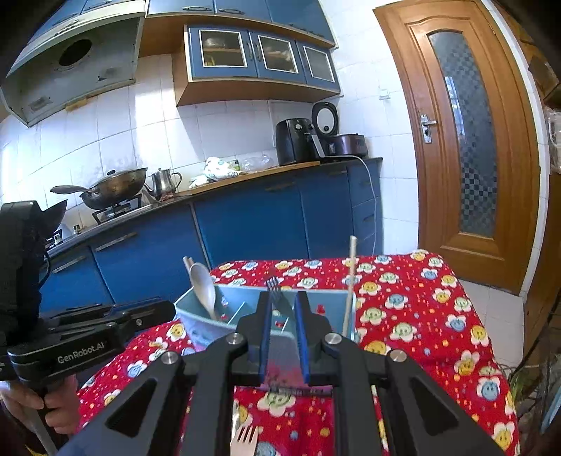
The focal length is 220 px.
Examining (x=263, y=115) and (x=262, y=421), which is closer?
(x=262, y=421)

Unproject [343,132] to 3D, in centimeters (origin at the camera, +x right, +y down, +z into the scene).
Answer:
(47.1, -84.3, 142.7)

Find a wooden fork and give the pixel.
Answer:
[245, 438]

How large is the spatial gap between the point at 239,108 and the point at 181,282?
111.2cm

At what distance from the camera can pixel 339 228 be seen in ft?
3.778

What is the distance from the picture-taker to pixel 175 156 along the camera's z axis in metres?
1.013

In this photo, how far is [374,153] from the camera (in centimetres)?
130.9

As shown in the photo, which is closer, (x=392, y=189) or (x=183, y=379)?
(x=183, y=379)

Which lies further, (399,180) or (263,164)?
(399,180)

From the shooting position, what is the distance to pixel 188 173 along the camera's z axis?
3.545ft

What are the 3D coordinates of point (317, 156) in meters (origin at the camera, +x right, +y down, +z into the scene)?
(0.205, -0.491, 1.138)

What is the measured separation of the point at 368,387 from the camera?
51 millimetres

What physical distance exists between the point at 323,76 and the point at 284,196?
3.372 ft

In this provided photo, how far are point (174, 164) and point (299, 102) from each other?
106.5 centimetres

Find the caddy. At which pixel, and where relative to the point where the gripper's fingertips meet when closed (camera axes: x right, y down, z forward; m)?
[196, 309], offset (-0.107, 0.046, 0.118)

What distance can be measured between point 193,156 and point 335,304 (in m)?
1.167

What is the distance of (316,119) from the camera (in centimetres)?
127.8

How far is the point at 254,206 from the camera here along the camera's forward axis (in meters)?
0.804

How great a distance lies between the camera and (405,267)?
387mm
